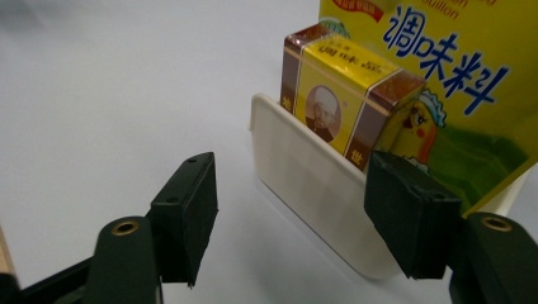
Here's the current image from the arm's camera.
Please work out how wide the box at [347, 88] is. Round it.
6 centimetres
distance camera the box at [347, 88]
Round it.
11 centimetres
